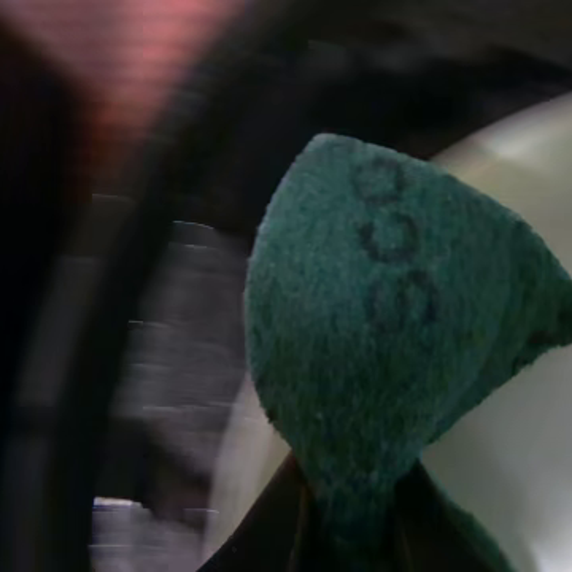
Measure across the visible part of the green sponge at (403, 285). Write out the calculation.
Physical size ≈ 4.9 cm
Opposite edges: (270, 419), (492, 198)
Apparent size = √((492 - 270)² + (419 - 198)²) = 313 px
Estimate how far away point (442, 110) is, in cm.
12.3
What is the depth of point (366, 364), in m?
0.072
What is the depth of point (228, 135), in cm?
13.6
